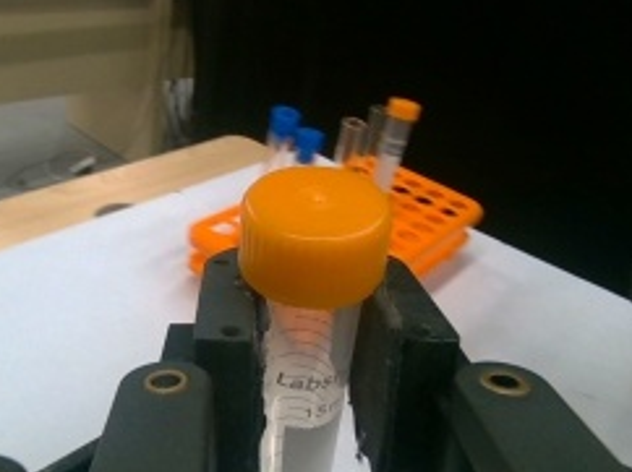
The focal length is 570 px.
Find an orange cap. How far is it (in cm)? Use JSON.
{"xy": [314, 212], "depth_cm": 8.4}
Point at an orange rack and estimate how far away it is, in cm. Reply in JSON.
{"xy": [437, 212], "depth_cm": 46.5}
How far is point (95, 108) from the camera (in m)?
2.069
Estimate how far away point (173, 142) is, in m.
1.988
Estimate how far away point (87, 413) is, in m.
0.315
